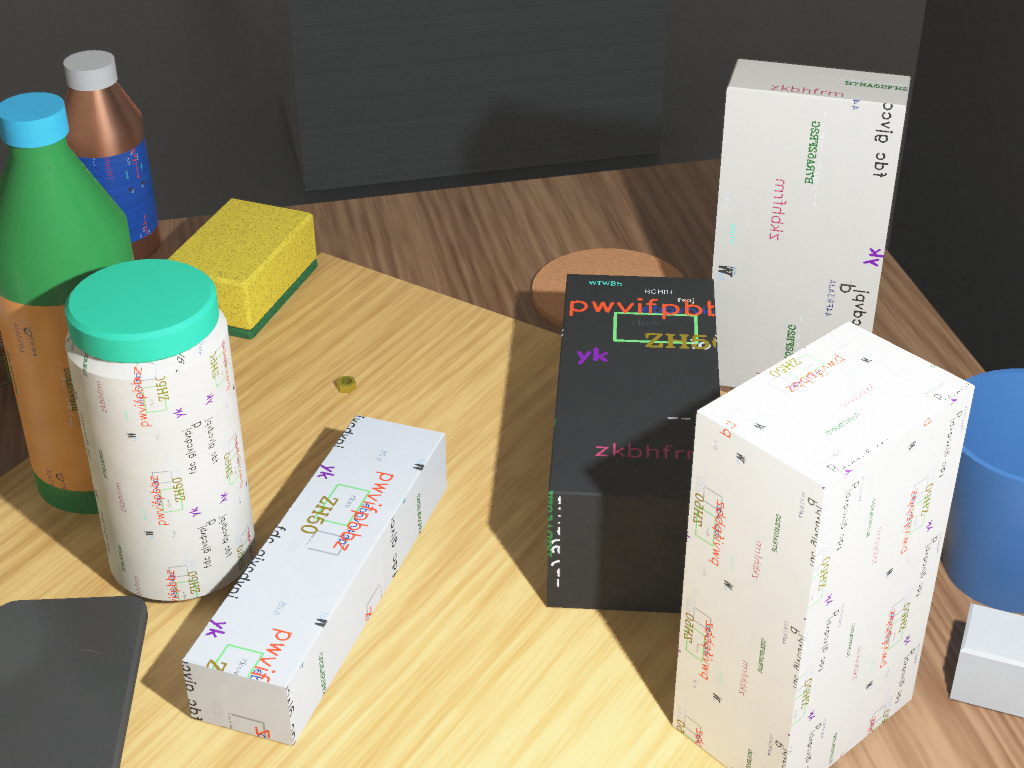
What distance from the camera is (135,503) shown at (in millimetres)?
715

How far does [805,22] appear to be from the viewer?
2.93 m

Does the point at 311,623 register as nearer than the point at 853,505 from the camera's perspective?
No

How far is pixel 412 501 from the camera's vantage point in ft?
2.54

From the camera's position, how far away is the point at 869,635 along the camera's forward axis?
0.64m

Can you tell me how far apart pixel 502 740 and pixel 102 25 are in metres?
2.51

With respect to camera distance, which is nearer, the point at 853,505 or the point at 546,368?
the point at 853,505

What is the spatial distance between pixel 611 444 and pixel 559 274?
0.27m

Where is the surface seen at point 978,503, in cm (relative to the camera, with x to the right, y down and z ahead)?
(21.0, 5.4, 71.7)

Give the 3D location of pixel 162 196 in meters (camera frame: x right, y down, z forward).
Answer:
(-0.529, -0.284, 2.408)

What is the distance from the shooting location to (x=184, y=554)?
733 mm

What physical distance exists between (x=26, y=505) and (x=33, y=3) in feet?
8.00

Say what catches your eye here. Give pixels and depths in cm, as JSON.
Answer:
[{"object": "sponge", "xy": [252, 260], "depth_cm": 93.5}]

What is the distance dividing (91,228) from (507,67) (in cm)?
169.2

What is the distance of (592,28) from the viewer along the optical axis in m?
2.36

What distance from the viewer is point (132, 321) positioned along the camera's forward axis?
2.212ft

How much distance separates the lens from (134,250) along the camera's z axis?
1008 millimetres

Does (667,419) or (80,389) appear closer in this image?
(80,389)
